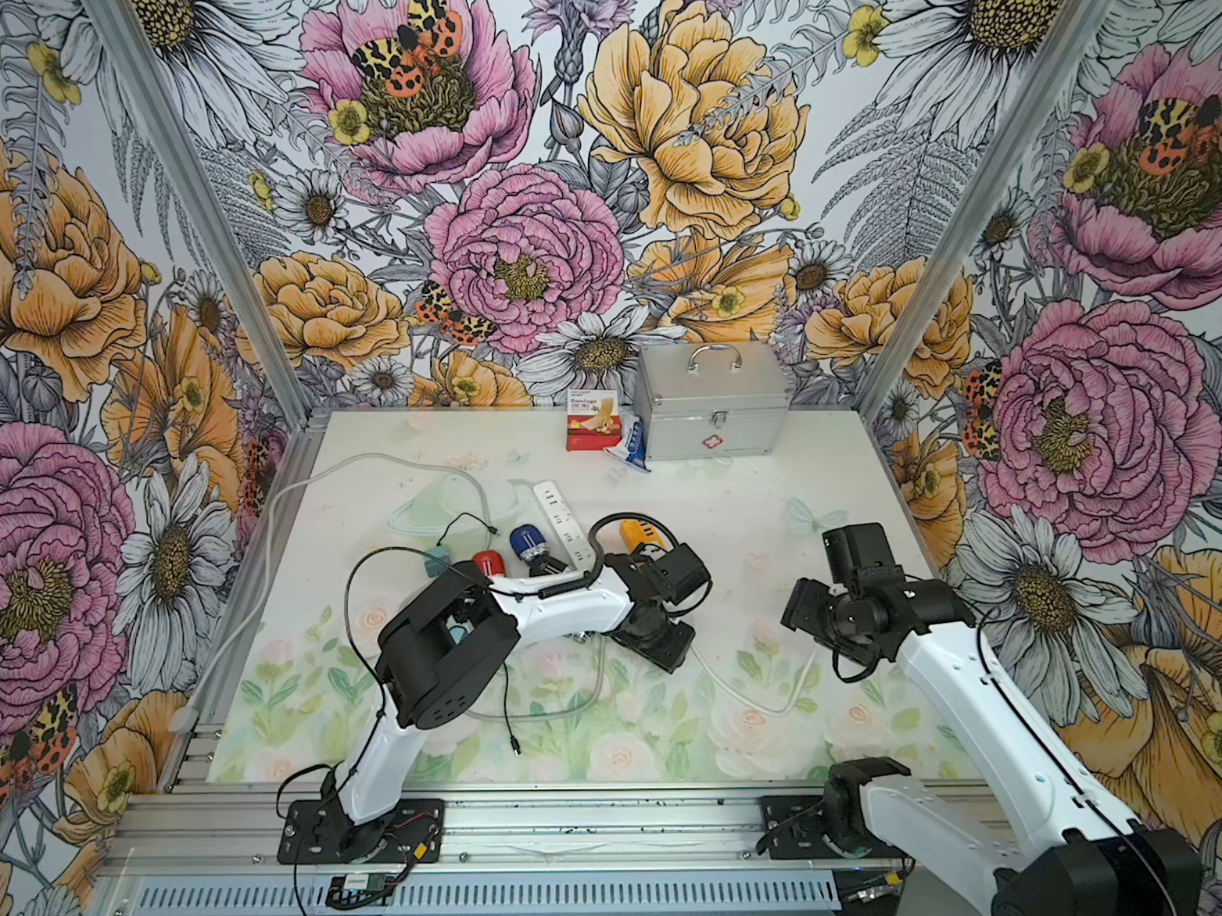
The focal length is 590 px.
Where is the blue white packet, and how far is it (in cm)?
(631, 447), 112.1 cm
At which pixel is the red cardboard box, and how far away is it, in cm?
(594, 421), 117.1 cm
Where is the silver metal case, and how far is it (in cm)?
(699, 399), 106.2 cm
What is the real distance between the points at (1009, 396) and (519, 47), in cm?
85.8
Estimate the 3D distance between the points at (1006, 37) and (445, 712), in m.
1.066
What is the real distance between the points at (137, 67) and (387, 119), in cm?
31.0
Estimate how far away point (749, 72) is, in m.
0.807
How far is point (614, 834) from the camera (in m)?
0.771
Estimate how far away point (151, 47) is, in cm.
77.4
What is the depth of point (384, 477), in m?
1.137
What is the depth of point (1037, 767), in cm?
43.7
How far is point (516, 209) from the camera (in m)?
0.948
